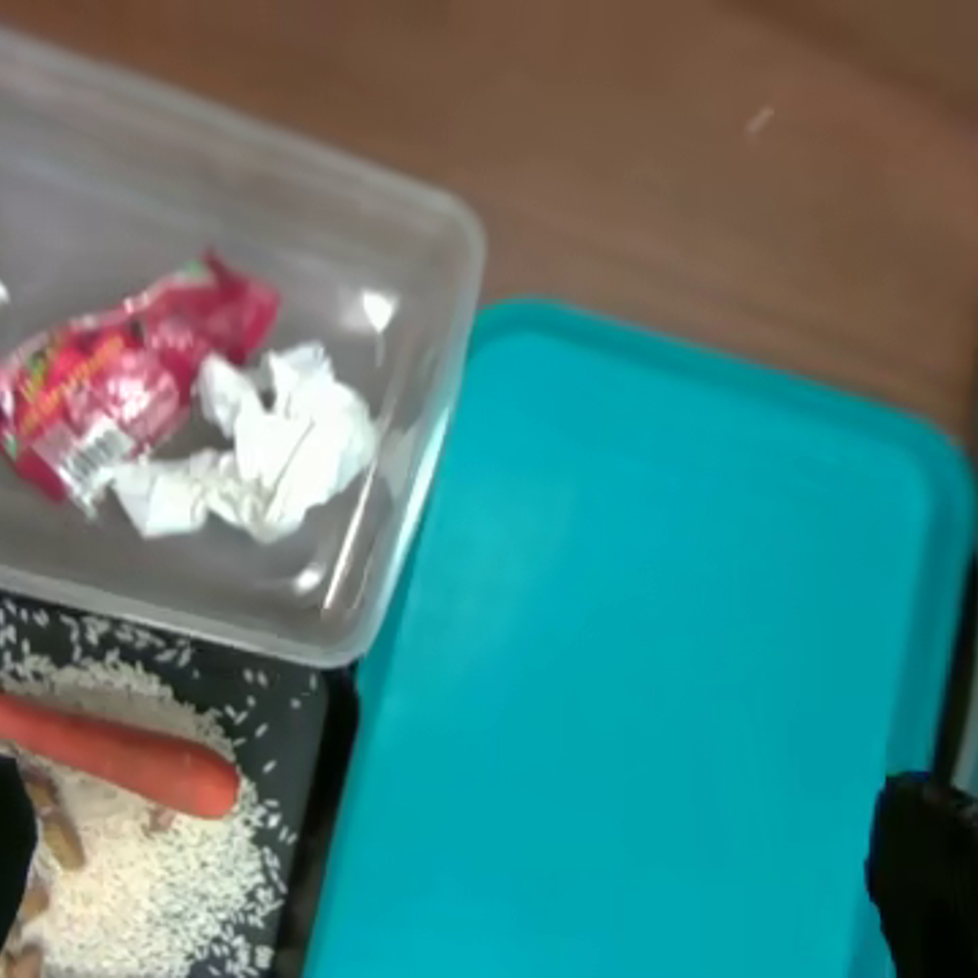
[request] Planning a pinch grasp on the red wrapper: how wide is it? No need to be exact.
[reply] The width across the red wrapper works out to 6 cm.
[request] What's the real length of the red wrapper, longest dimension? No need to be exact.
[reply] The span of the red wrapper along its longest direction is 12 cm.
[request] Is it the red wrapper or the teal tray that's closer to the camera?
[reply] Looking at the red wrapper and the teal tray, what sits nearer the lens is the red wrapper.
